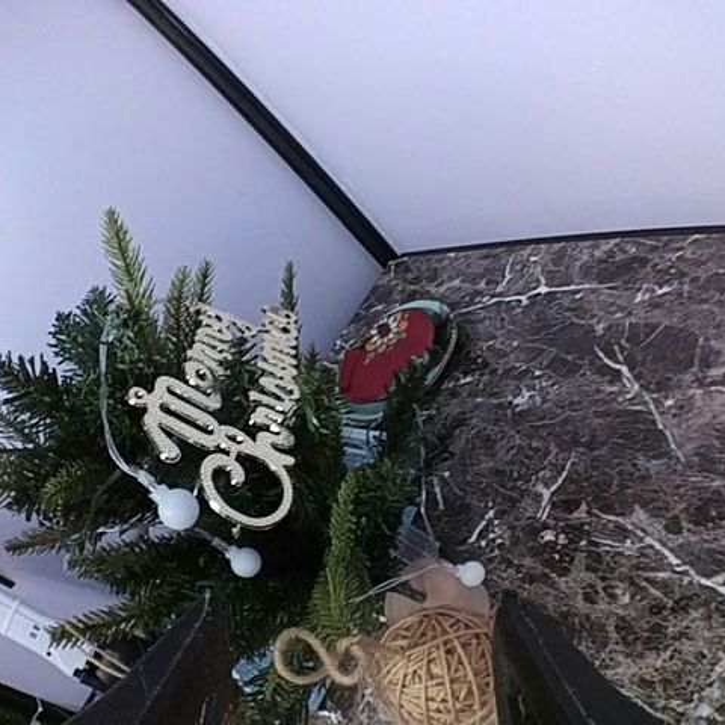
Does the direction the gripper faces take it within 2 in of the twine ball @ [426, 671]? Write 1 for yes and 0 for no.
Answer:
0
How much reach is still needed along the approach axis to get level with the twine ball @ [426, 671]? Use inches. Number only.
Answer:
1.5
